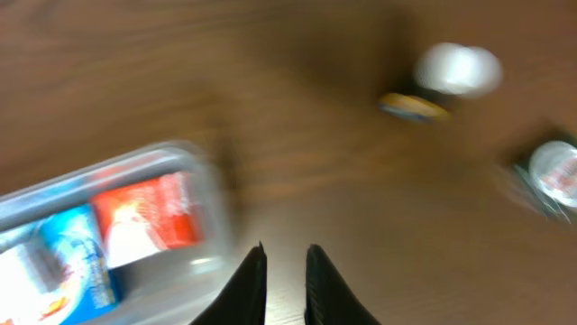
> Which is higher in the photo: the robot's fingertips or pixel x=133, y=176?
Pixel x=133, y=176.
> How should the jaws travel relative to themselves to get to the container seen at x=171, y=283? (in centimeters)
Left by 12.0 centimeters / down by 17.1 centimeters / forward by 15.1 centimeters.
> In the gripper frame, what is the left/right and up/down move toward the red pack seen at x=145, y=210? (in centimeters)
Left by 13.3 centimeters / down by 8.5 centimeters.
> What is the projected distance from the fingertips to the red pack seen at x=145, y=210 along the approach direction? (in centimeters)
~15.7 centimeters.
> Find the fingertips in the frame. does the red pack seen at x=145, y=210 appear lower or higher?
Higher.
